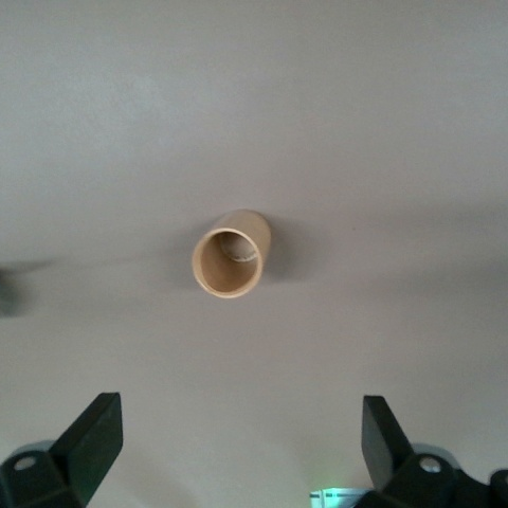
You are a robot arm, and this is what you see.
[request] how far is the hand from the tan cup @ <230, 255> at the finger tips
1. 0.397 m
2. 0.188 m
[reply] 1
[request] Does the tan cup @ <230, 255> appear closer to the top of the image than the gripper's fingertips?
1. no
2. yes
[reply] 2
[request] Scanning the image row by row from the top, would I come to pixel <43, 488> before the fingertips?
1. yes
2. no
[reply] 2
